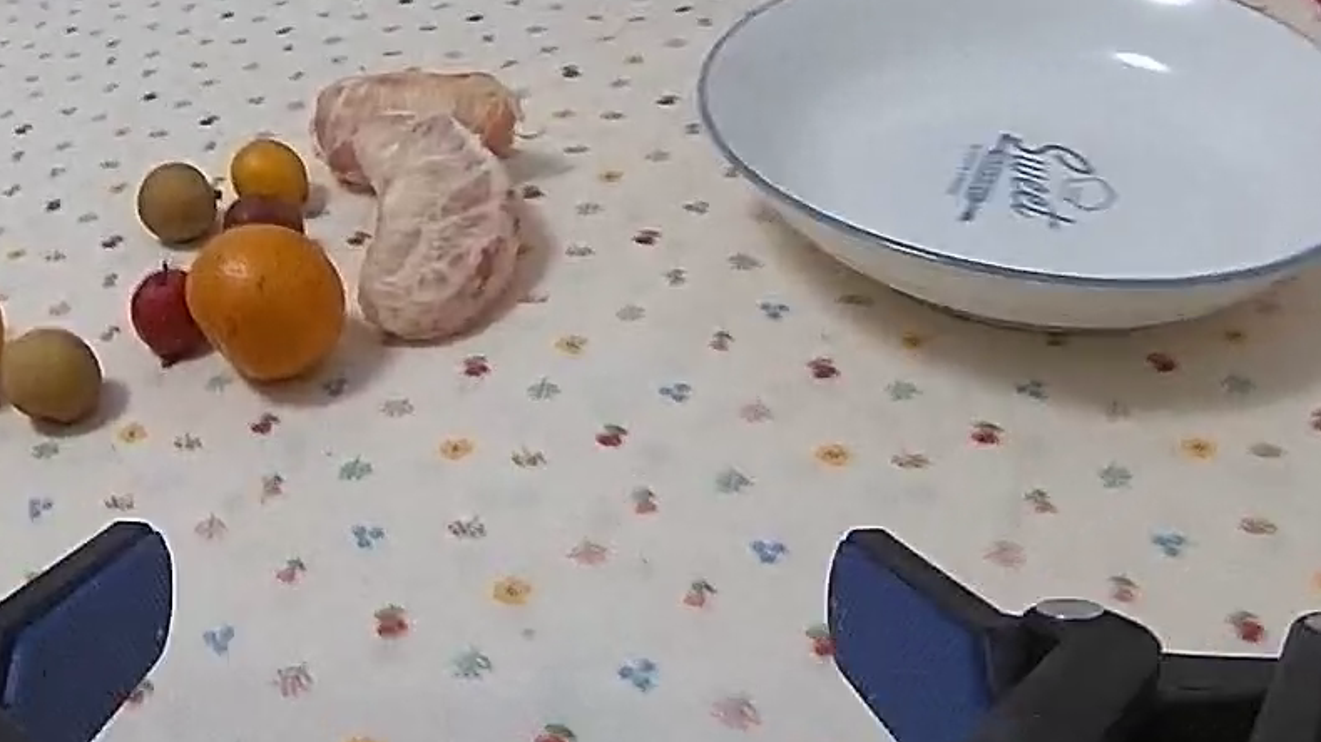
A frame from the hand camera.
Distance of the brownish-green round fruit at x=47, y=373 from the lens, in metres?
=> ~0.315 metres
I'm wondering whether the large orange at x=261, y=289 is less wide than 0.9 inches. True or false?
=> false
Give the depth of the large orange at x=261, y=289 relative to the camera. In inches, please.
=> ~12.2 inches
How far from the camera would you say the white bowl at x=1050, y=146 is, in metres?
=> ~0.363 metres
